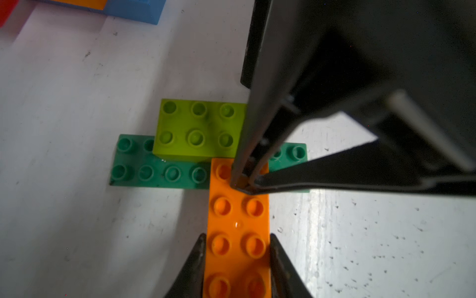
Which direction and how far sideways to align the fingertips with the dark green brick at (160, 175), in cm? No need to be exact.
5 cm to the left
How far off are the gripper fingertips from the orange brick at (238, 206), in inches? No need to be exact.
1 in
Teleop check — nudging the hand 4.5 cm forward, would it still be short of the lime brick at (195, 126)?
No
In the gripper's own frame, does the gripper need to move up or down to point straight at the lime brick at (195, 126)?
Up
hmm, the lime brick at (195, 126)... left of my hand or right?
Left
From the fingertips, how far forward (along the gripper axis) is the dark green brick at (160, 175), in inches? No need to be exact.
1 in
